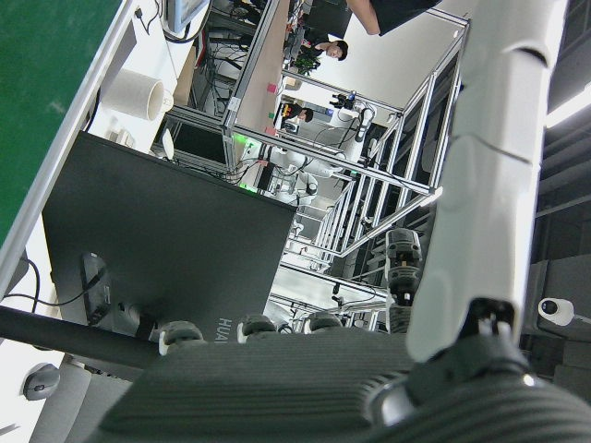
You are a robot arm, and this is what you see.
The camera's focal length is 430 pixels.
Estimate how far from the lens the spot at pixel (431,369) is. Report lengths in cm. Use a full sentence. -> The spot at pixel (431,369) has a depth from the camera of 7.8 cm.
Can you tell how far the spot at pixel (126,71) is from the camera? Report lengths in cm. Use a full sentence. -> The spot at pixel (126,71) sits 82.4 cm from the camera.
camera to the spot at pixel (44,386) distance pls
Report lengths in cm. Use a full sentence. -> The distance from the camera to the spot at pixel (44,386) is 89.2 cm.
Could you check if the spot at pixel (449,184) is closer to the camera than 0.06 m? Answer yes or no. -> No.
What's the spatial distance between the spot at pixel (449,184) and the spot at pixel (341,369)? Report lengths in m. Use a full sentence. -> The vector from the spot at pixel (449,184) to the spot at pixel (341,369) has a length of 0.044 m.
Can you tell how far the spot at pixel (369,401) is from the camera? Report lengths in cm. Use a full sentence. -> Relative to the camera, the spot at pixel (369,401) sits at a depth of 8.0 cm.
